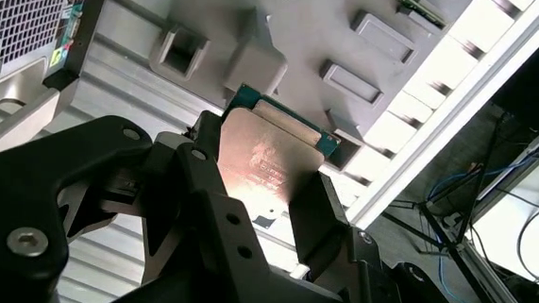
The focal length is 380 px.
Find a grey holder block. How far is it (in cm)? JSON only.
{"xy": [393, 43], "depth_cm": 31.8}
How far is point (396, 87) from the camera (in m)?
0.346
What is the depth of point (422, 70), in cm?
34.4
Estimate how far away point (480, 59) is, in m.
0.339
